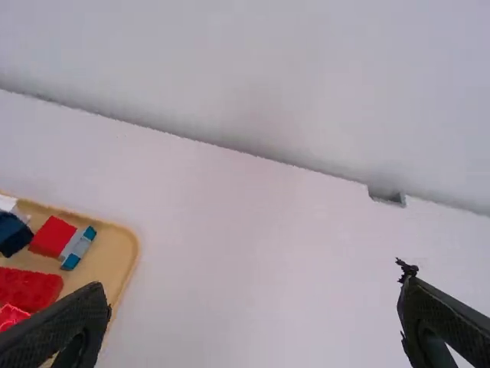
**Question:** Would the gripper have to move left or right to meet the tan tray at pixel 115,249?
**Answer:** Left

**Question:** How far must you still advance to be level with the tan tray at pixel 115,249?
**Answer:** Roughly 7.8 in

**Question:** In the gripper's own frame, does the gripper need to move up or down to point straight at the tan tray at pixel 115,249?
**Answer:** Down

